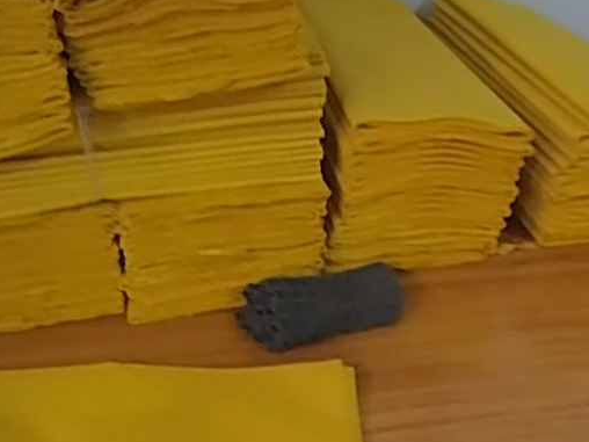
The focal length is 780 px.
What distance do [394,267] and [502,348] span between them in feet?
0.34

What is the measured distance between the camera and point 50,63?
430mm

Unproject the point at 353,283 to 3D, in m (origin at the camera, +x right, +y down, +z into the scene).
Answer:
(0.041, 0.044, 0.543)

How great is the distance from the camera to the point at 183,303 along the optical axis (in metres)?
0.55

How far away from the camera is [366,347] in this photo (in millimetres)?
515

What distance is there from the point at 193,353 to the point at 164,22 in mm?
218

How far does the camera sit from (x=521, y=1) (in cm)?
82.7

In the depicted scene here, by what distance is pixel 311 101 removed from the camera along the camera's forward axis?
1.690ft

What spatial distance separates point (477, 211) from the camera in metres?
0.58

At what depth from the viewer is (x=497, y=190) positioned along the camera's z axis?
573 millimetres

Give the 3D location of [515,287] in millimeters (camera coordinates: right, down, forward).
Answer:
(165, 49, 583)

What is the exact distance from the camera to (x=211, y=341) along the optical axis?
530 millimetres

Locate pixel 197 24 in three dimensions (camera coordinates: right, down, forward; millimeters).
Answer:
(-56, -112, 449)

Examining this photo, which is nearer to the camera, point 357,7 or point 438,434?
point 438,434

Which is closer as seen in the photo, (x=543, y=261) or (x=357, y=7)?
(x=543, y=261)

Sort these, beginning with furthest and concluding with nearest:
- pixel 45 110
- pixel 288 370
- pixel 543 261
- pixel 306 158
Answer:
pixel 543 261, pixel 306 158, pixel 288 370, pixel 45 110

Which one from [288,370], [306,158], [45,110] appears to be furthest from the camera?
[306,158]

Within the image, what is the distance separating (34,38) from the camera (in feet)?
1.40

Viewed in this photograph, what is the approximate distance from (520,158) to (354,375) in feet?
0.66

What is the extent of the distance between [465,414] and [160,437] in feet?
0.59

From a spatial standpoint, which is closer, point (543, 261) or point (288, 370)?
point (288, 370)

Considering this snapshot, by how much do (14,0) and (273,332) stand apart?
0.25 meters

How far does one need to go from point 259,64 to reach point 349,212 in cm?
13.9
